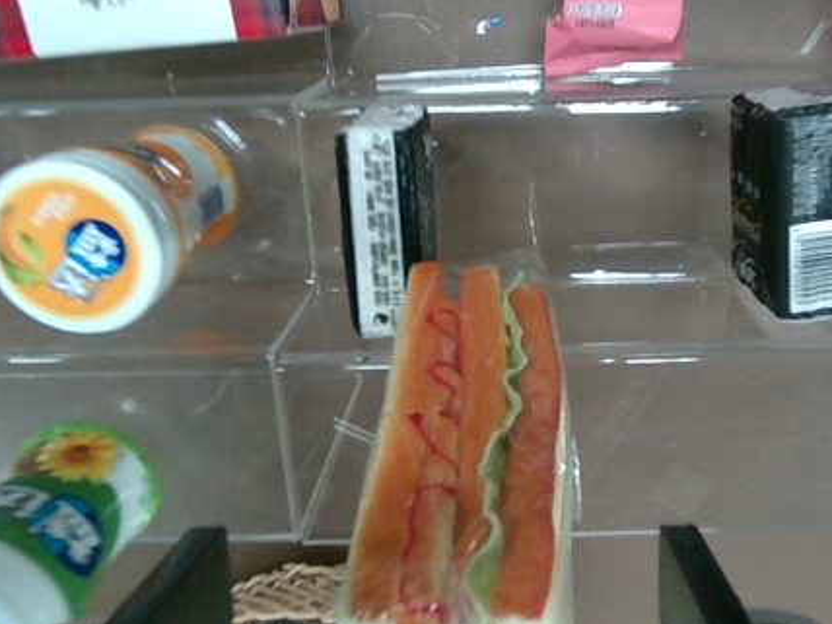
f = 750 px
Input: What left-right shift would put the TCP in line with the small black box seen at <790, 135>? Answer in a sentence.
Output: The horizontal offset in the image from the tool tip to the small black box seen at <790, 135> is 10.2 centimeters to the right.
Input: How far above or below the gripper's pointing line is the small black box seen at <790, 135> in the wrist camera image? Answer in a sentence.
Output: In the gripper's frame, the small black box seen at <790, 135> sits relative to its pointing line, up or down, at 8.7 centimeters up.
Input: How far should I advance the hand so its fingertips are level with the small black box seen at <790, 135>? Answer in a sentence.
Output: Moving straight along its axis, the tool tip reaches the level of the small black box seen at <790, 135> after 9.5 centimeters.
